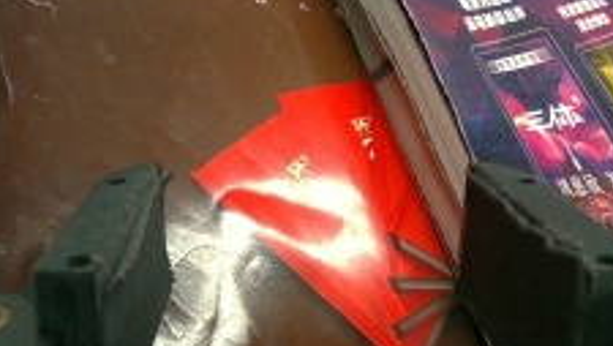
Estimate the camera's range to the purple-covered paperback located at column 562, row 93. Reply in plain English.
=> Looks like 17.2 cm.
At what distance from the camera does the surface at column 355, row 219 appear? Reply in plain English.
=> Its depth is about 13.7 cm.
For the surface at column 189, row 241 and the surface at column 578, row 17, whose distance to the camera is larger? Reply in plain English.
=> The more distant is the surface at column 578, row 17.
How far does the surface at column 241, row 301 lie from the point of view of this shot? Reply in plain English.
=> Depth: 11.6 cm.
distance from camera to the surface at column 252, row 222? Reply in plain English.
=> Looks like 12.5 cm.
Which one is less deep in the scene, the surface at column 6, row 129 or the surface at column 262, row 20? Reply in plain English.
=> The closer one is the surface at column 6, row 129.
